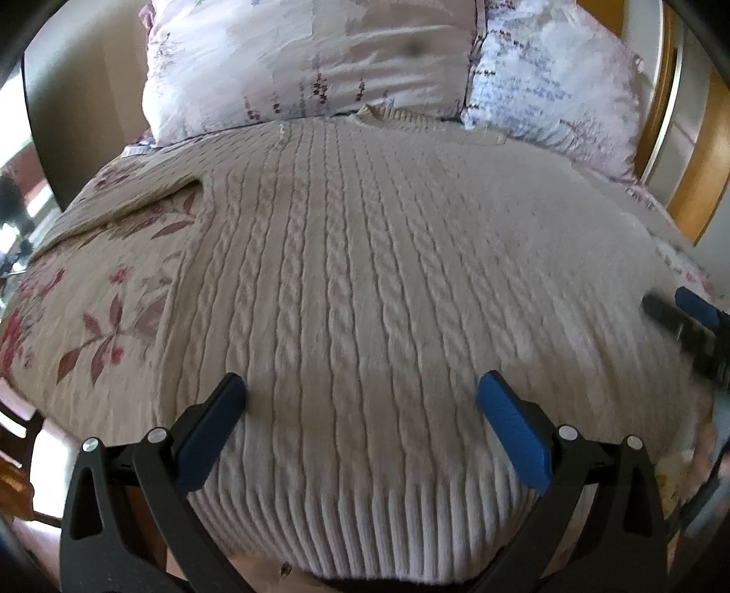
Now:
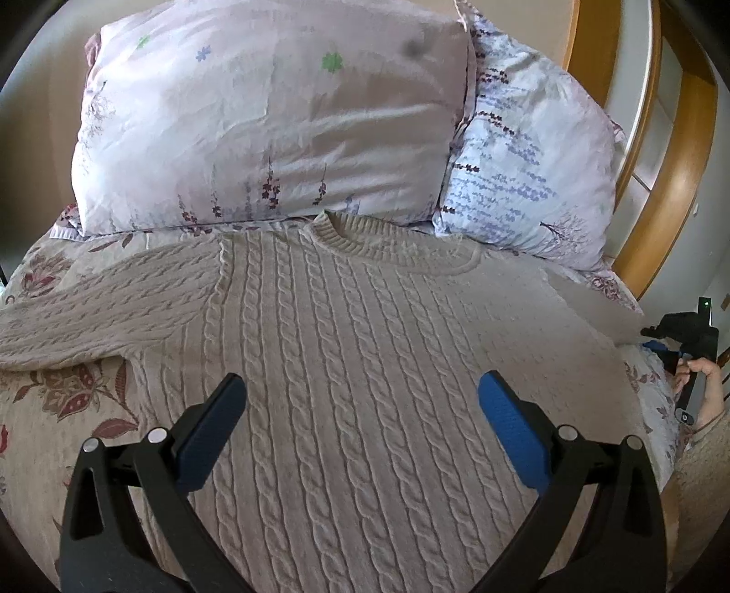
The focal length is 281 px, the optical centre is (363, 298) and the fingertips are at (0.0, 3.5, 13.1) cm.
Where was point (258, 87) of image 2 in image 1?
[304, 16]
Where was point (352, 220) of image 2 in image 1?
[389, 111]
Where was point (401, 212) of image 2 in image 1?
[431, 106]
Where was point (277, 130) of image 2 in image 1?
[322, 43]
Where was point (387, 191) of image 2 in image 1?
[416, 88]
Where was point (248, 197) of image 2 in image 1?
[302, 94]
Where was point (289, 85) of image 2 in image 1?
[328, 13]
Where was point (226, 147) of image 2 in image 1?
[284, 57]
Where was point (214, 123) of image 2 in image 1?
[273, 42]
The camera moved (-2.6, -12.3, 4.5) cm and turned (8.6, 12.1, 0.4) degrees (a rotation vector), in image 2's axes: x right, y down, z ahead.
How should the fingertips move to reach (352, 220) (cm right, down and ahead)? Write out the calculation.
In image 1: (389, 111)
Lens distortion: too large to triangulate
Depth ≈ 33.6 cm
Right of the camera ≈ -1.3 cm
Down from the camera ≈ -9.6 cm
Offset = (right, down, depth) - fingertips = (-1.3, -9.6, 33.6) - (0.0, 3.5, 13.1) = (-1.3, -13.1, 20.5) cm
Between the fingers? no
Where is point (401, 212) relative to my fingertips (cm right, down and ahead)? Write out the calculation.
In image 1: (431, 106)
Lens distortion: too large to triangulate
Depth ≈ 34.8 cm
Right of the camera ≈ 4.9 cm
Down from the camera ≈ -11.1 cm
Offset = (right, down, depth) - fingertips = (4.9, -11.1, 34.8) - (0.0, 3.5, 13.1) = (4.9, -14.6, 21.7) cm
Between the fingers? no
